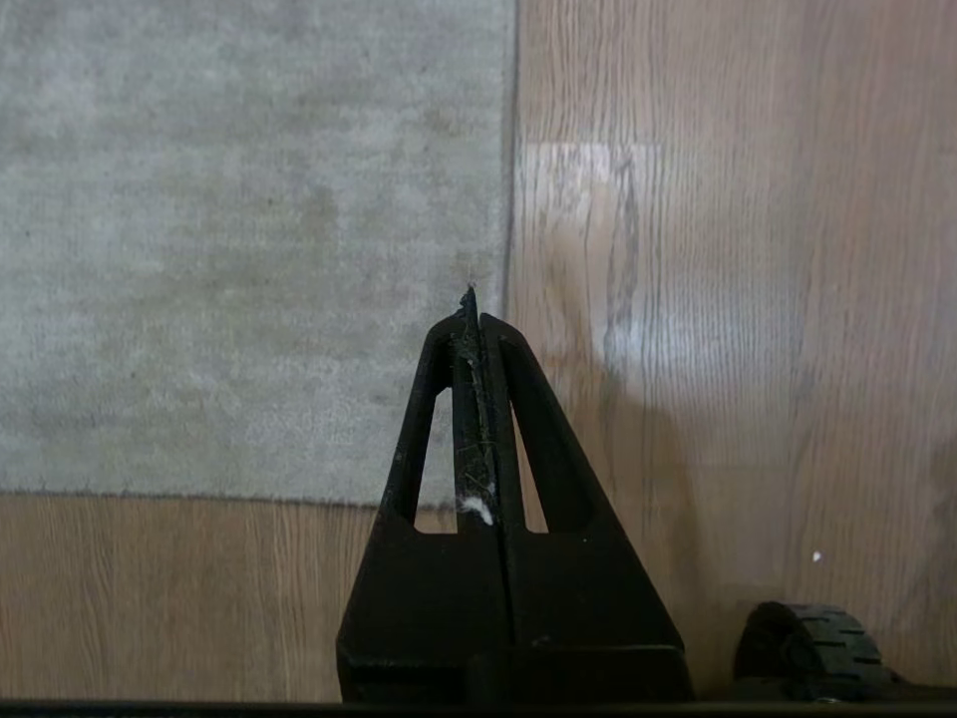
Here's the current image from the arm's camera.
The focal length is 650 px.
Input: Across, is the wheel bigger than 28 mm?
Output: Yep.
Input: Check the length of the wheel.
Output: 112 mm end to end.
